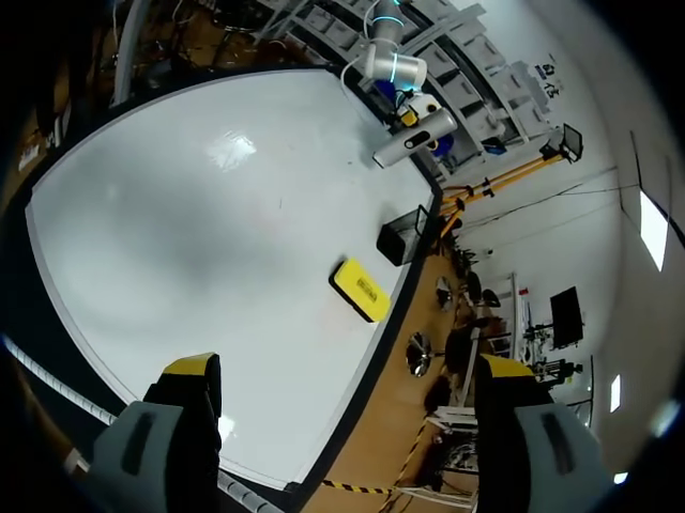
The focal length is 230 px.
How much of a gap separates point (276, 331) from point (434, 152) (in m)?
1.912

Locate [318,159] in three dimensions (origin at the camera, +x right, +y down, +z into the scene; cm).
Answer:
(-5.8, -19.7, 40.4)

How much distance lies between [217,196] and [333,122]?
0.363m

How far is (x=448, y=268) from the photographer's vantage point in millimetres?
2435

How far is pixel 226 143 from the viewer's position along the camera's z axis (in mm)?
282

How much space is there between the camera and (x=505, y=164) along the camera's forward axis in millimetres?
1652

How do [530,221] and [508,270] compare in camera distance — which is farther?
[508,270]

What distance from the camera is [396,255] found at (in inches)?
17.88

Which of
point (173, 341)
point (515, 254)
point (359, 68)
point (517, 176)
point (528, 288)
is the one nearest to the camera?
point (173, 341)

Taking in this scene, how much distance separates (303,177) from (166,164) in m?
0.232

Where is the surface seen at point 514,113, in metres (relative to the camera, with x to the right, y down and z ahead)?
(1.280, -1.141, 1.094)

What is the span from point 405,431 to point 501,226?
8.000 feet

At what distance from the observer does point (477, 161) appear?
1717mm

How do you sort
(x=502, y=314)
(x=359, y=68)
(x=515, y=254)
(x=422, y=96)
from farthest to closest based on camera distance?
(x=502, y=314)
(x=515, y=254)
(x=359, y=68)
(x=422, y=96)

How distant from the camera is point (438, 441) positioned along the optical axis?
152.8cm

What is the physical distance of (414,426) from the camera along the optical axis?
4.631ft

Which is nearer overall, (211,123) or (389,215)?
(211,123)

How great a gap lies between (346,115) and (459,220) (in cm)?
184.6

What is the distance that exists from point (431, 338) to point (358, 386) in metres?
1.759

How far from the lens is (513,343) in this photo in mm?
1474

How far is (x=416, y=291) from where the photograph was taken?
1.875 metres

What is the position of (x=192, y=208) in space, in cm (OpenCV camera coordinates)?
(-19.8, -6.7, 23.2)
